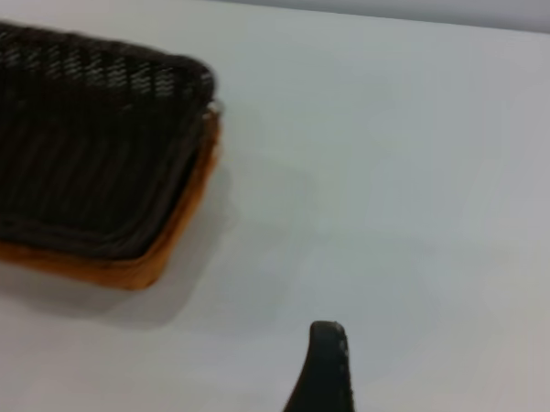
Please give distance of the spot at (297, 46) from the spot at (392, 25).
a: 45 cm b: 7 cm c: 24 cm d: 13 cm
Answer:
d
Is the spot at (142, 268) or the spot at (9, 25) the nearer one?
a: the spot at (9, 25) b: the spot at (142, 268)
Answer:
b
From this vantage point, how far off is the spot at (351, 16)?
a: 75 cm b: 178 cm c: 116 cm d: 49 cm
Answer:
a
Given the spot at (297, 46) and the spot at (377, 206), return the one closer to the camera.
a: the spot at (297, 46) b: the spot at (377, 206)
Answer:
b
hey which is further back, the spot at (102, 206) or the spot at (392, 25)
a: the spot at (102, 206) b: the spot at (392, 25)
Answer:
b
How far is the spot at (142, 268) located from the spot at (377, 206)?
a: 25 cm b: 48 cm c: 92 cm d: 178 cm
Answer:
a
